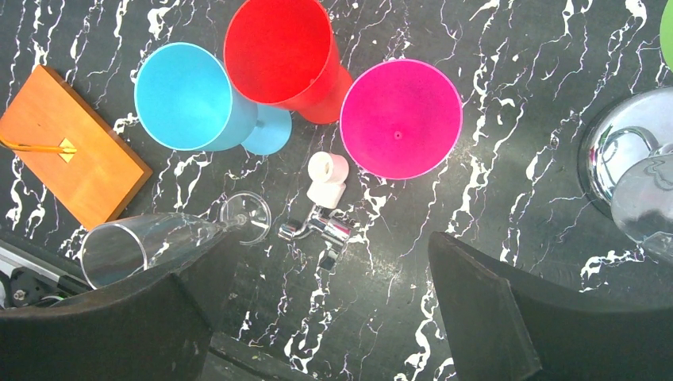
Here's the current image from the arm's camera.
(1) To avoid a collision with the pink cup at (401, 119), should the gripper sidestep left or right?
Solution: Left
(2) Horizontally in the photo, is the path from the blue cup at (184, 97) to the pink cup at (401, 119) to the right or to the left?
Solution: Right
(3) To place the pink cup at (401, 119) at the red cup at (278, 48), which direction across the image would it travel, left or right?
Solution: Left
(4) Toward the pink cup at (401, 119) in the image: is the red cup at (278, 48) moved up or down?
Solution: Down
